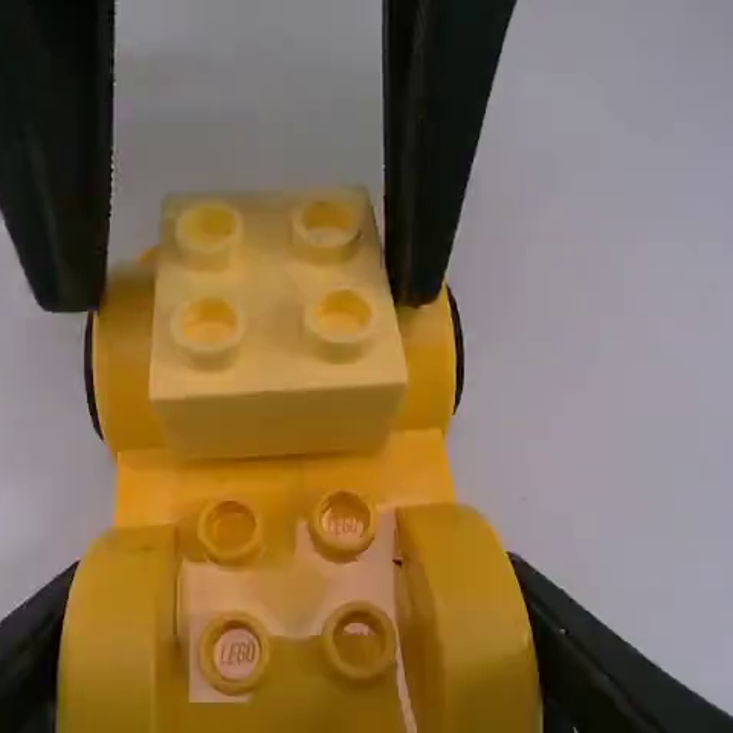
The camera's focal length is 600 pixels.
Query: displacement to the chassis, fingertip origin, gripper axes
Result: Left by 0.9 inches, up by 0.7 inches, forward by 0.2 inches
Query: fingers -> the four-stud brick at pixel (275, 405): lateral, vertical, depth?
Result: Left by 0.1 inches, up by 1.4 inches, back by 0.1 inches
